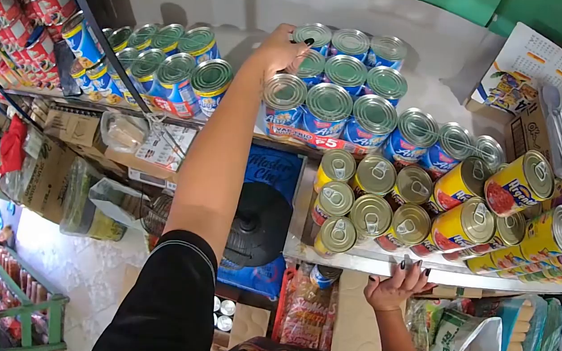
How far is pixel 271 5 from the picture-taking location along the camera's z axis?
0.529m

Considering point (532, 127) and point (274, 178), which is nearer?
point (532, 127)

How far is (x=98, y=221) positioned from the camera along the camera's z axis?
4.000 ft

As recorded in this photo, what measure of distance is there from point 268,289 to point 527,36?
1.191m

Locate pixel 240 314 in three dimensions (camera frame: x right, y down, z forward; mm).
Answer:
(-204, 625, 1132)

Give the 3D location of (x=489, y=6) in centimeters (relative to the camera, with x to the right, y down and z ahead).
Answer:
(36.2, -31.9, 32.0)

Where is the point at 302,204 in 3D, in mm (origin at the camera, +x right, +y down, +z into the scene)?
(38, 52, 490)

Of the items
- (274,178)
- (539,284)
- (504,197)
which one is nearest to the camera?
(504,197)

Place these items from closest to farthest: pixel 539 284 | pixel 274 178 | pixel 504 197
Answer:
pixel 504 197 < pixel 539 284 < pixel 274 178

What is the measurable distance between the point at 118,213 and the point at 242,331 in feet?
2.631

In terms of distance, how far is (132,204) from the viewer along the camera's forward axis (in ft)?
4.699

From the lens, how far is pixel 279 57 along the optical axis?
405 millimetres

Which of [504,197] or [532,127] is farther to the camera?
[532,127]

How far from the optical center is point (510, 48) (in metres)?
0.341

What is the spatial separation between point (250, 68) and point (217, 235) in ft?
0.762

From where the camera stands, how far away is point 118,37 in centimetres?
49.2

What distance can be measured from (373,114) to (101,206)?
131.6 centimetres

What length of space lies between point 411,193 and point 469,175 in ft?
0.342

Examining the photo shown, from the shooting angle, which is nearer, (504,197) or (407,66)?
(504,197)

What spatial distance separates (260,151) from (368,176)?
82.3 cm

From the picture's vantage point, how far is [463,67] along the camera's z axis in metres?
0.483

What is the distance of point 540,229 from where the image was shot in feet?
0.818

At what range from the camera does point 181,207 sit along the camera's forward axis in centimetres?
29.3
